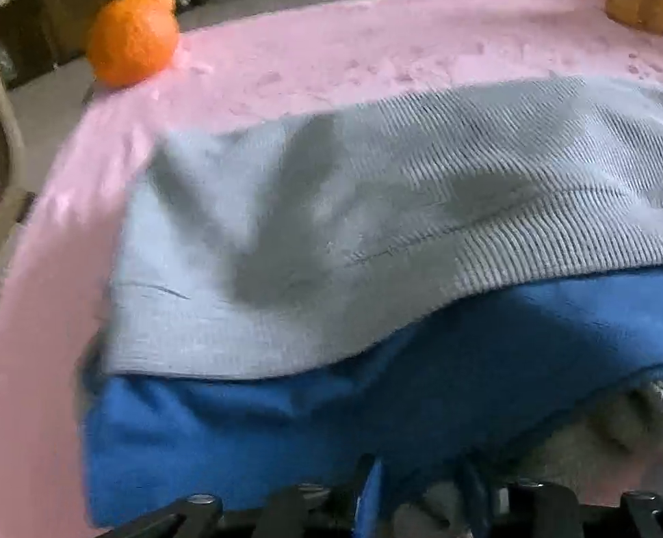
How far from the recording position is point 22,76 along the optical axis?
1939 millimetres

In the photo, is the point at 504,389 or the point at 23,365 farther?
the point at 23,365

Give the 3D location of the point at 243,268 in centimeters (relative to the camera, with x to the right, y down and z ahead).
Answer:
(-4.0, -0.1, 22.7)

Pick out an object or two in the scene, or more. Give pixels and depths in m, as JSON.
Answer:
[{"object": "orange citrus fruit", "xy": [133, 37], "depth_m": 0.430}, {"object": "pink blanket", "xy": [383, 41], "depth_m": 0.437}]

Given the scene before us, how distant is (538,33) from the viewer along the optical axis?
1.388 feet

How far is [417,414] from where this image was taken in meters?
0.17

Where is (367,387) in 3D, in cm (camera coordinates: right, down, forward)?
(1.3, 4.3, 18.4)

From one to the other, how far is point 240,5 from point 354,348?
6.934 ft

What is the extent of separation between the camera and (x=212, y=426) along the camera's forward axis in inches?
7.30

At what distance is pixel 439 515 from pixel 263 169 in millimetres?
191

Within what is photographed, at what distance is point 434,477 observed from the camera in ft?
0.48

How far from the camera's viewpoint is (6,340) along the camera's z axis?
0.26m

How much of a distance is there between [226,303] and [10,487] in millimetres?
140

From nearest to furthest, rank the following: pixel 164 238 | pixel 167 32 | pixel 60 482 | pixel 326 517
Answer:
pixel 326 517
pixel 60 482
pixel 164 238
pixel 167 32

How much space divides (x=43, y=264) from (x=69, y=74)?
197.9cm

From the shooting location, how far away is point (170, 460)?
0.569 ft

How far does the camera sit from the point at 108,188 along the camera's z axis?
340 mm
